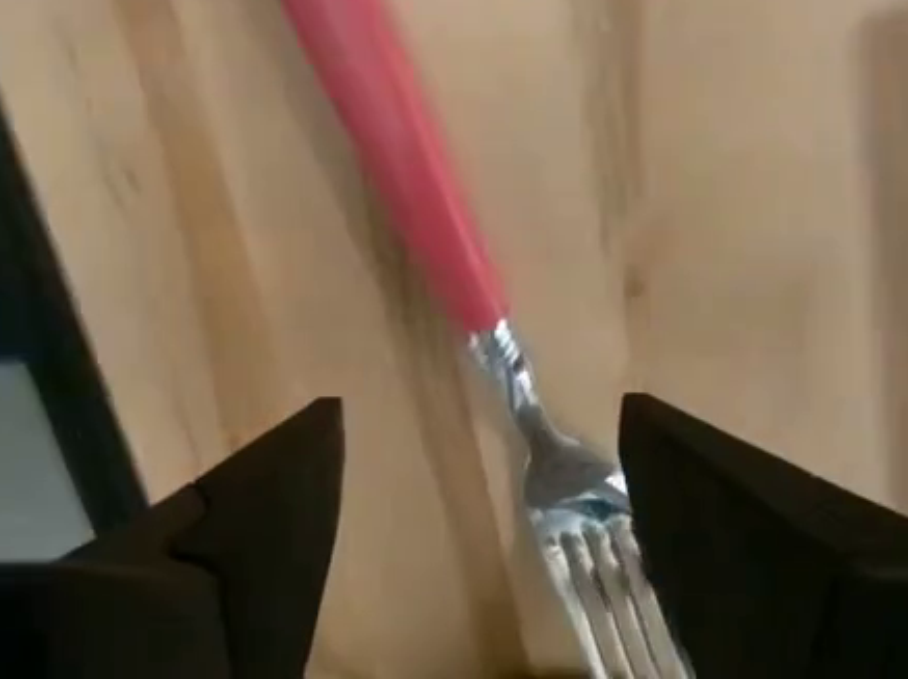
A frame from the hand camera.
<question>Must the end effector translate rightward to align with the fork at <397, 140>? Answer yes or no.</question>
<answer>no</answer>
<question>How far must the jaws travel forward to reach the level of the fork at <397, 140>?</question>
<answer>0.03 m</answer>
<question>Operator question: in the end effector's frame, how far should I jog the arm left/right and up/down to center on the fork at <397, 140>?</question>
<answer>left by 0.02 m, up by 0.04 m</answer>
